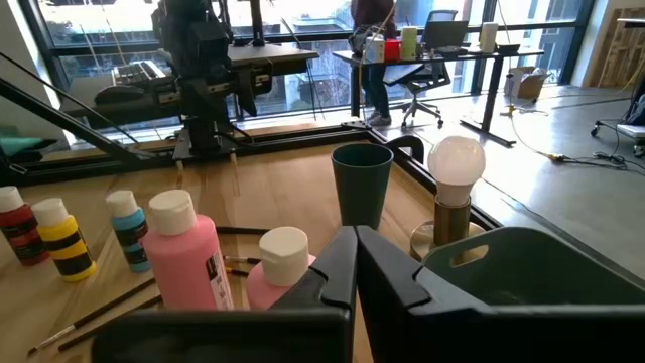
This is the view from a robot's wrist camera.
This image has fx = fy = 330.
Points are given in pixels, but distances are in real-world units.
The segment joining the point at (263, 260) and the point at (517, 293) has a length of 29 cm.
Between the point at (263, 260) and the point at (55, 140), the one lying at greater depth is the point at (55, 140).
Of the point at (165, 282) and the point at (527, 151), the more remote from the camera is the point at (527, 151).
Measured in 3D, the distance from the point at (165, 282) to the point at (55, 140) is 368 cm.
